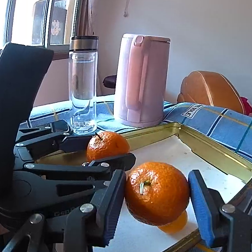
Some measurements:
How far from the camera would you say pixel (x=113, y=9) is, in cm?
215.3

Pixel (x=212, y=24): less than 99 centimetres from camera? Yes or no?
No

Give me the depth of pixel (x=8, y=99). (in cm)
7.3

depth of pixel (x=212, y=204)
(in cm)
7.3

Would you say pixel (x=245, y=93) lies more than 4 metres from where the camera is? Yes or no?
No

